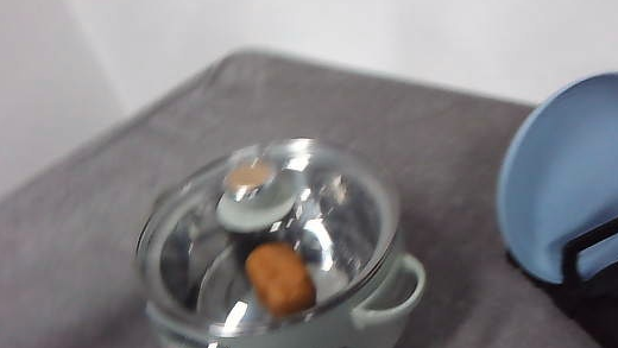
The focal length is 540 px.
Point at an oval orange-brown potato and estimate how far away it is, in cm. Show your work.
Position in the image: (276, 270)
Endpoints: (256, 290), (305, 266)
Apparent size = √((305 - 256)² + (290 - 266)²) = 55 px
Physical size ≈ 5.1 cm
Distance = focal length × physical size / apparent size = 540 × 5.1 / 55 = 50.1 cm
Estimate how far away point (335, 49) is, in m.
0.951
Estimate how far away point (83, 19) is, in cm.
142.3
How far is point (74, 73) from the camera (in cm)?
136.7
